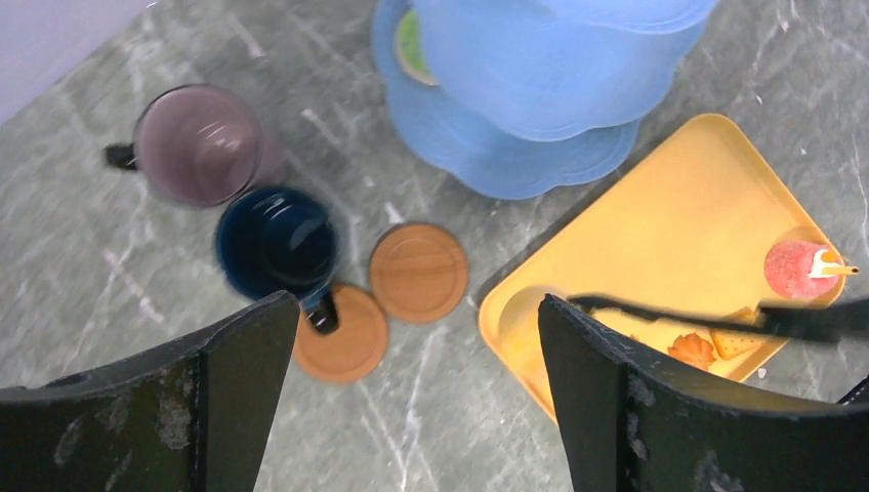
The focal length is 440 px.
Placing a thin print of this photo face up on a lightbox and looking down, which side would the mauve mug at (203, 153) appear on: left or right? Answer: Left
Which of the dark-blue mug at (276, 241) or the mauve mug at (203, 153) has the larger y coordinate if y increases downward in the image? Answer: The dark-blue mug
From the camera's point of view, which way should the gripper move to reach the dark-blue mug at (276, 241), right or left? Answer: Left
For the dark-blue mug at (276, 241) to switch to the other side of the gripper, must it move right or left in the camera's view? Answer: Right
